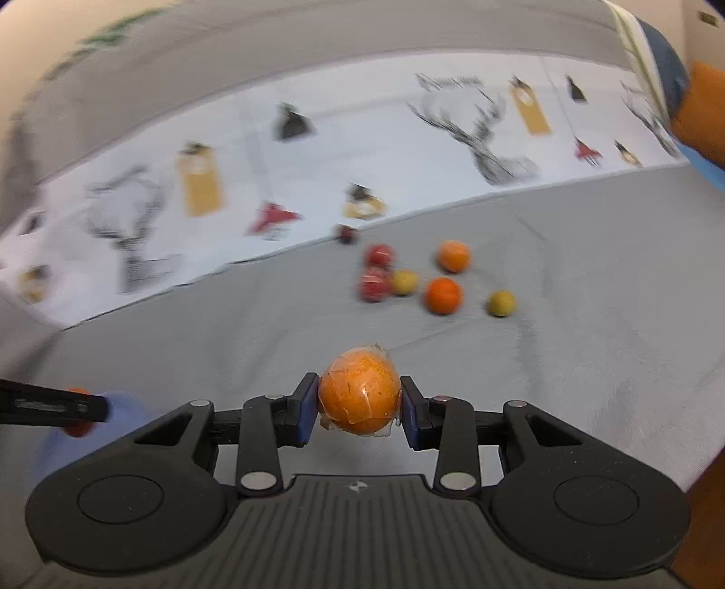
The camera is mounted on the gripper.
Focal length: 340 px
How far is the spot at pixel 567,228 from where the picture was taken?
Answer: 40.4 cm.
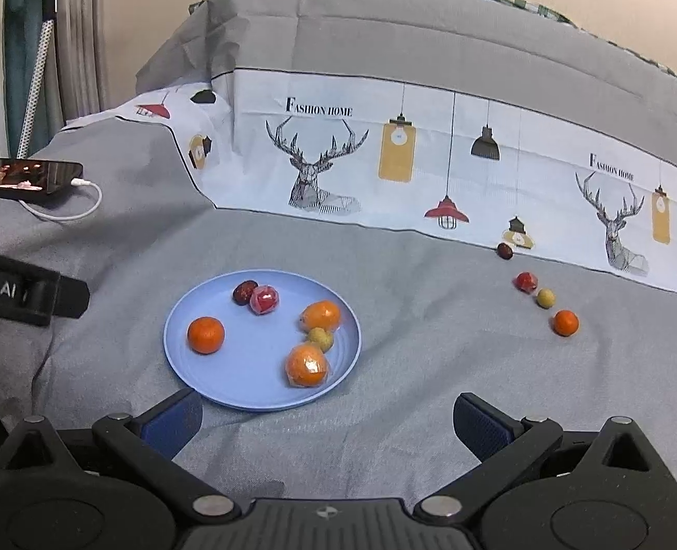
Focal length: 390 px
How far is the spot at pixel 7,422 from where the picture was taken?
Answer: 23.0 cm.
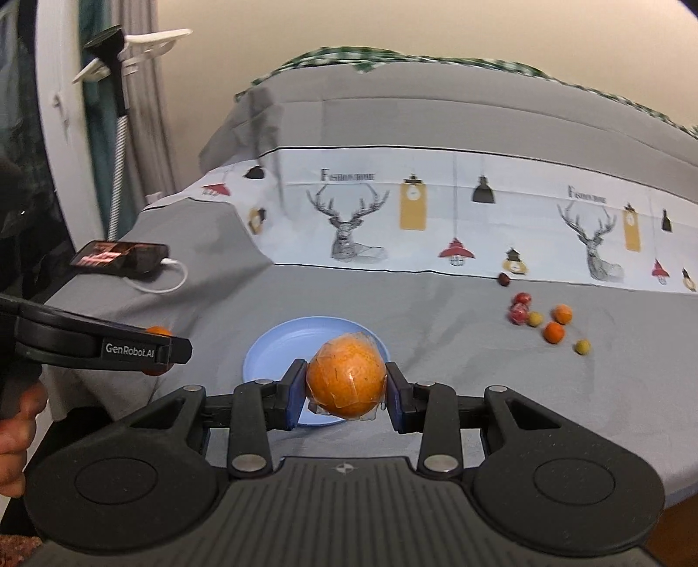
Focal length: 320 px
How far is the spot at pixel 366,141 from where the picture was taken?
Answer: 72.9 cm.
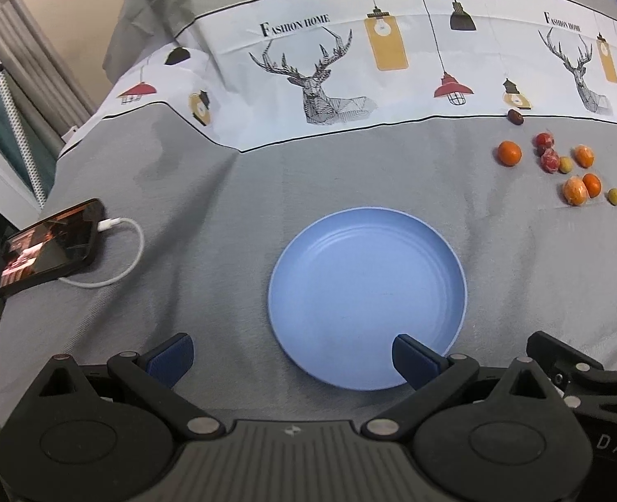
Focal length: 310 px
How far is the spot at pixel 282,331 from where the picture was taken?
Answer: 29.5 cm.
